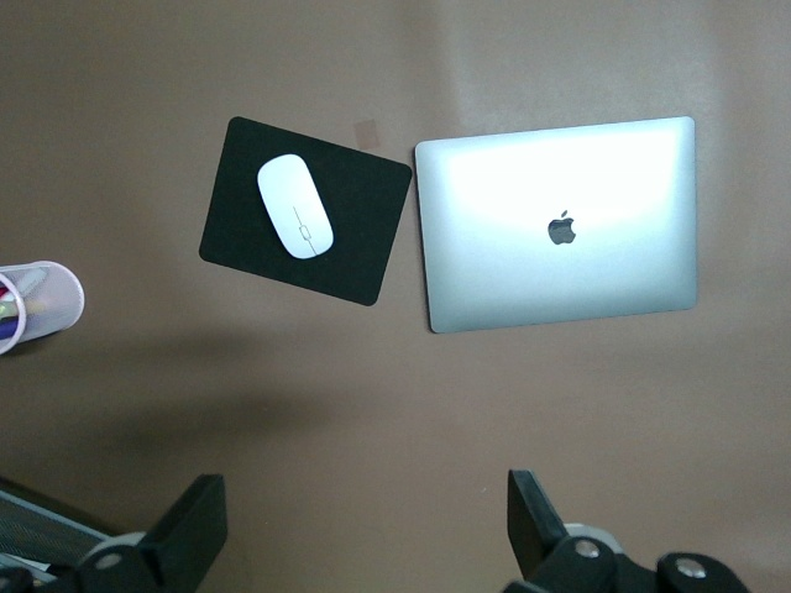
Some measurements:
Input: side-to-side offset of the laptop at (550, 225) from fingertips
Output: Best guess: 17.6 cm right.
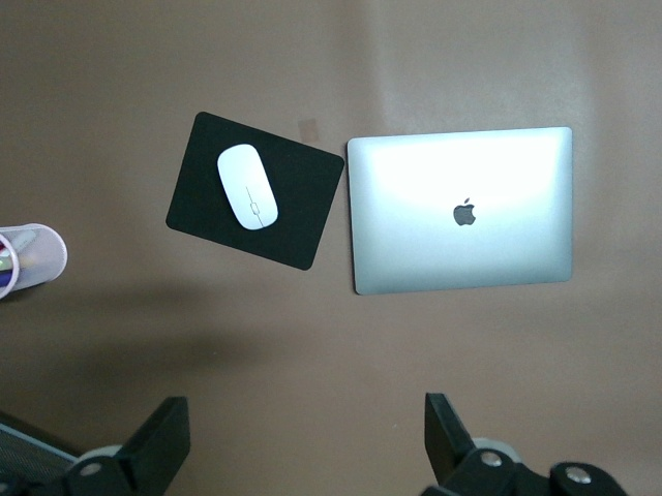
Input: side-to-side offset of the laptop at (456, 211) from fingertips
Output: Best guess: 17.5 cm right.
